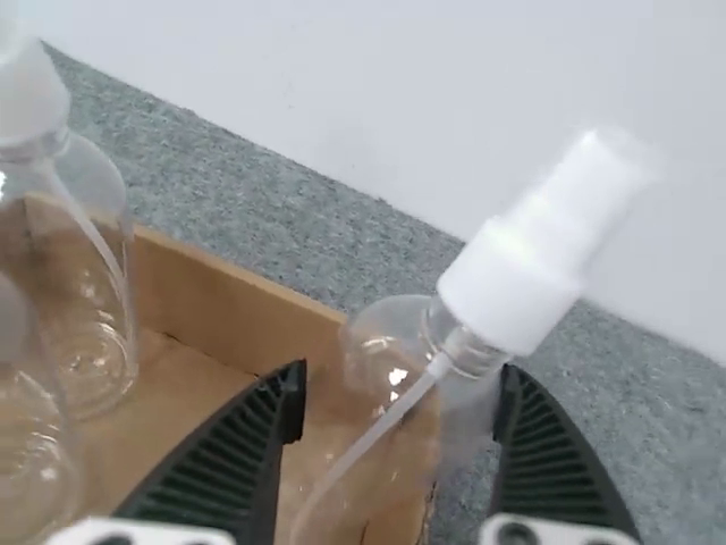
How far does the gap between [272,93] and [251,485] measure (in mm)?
252

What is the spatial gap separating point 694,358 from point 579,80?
0.171m

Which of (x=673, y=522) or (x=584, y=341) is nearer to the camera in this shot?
(x=673, y=522)

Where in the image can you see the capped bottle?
[454, 330]

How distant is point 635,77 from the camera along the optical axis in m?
0.234

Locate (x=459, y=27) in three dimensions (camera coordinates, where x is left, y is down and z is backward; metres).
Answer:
(-0.041, -0.116, -0.242)

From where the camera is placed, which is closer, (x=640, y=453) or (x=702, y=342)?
(x=640, y=453)

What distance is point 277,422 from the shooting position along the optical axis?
0.345 ft

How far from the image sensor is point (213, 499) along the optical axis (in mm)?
84

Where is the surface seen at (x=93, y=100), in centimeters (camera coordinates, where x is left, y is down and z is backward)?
(16.5, -10.2, -30.2)

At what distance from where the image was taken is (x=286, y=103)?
0.296 meters

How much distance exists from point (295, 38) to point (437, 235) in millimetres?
134

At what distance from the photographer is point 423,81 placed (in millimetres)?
264

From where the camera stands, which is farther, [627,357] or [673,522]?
[627,357]

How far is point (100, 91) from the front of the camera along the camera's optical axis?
0.307 meters

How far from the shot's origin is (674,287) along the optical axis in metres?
0.298

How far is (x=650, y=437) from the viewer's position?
245mm

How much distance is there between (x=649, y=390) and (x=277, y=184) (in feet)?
0.755
